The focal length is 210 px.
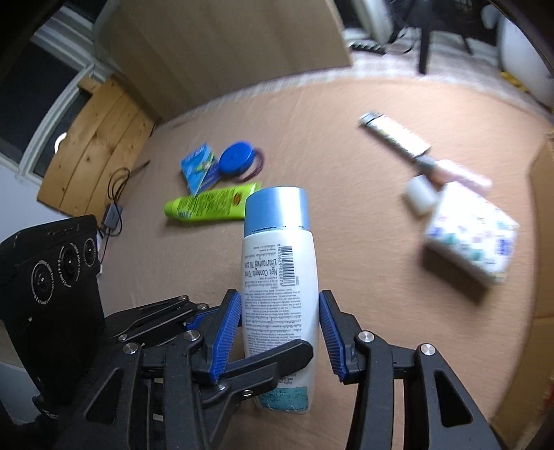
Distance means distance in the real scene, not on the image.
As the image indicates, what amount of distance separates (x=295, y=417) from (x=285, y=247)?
0.534 ft

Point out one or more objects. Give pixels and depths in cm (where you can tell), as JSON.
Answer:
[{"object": "white block", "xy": [421, 197], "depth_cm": 14.5}, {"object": "blue packet", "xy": [199, 165], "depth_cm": 30.0}, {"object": "patterned tissue pack", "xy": [467, 231]}, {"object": "light-blue cap", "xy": [277, 210], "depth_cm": 10.6}, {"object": "blue round case", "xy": [237, 159], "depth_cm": 25.7}, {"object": "long pen-like stick", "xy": [395, 133], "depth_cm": 17.1}]

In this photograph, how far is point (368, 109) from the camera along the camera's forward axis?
20.5 centimetres

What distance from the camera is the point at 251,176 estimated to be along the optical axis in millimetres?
252

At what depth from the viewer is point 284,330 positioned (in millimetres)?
92

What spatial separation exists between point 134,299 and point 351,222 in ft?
1.207

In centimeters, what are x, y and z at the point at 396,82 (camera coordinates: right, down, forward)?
(16.2, -21.5, 19.7)

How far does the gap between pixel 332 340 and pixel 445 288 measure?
4.63 inches

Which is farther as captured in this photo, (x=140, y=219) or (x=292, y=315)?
(x=140, y=219)

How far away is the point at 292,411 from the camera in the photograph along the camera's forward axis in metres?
0.084

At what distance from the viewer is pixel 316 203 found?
201mm

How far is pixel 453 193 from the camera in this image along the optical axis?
0.118 meters

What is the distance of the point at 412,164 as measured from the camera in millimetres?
165

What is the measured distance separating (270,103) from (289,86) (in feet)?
0.166

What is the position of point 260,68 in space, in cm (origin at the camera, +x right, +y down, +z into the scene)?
(-3.4, -32.0, 30.4)

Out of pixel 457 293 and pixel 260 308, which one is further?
pixel 457 293

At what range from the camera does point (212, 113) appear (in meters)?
0.378

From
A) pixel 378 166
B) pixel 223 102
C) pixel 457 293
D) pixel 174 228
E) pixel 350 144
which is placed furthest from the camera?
pixel 223 102
